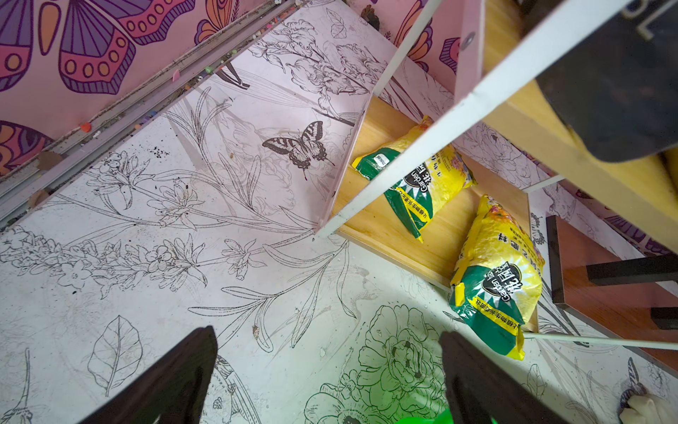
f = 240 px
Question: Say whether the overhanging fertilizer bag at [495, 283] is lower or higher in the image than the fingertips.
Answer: In the image, the overhanging fertilizer bag at [495, 283] appears higher than the fingertips.

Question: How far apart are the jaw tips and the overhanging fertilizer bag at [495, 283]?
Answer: Around 0.224 metres to the overhanging fertilizer bag at [495, 283].

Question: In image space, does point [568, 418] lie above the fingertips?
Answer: No.

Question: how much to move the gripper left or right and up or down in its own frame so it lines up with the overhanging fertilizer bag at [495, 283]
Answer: To center the overhanging fertilizer bag at [495, 283] on the tool axis, the gripper moves 0.170 metres to the right and 0.084 metres down.

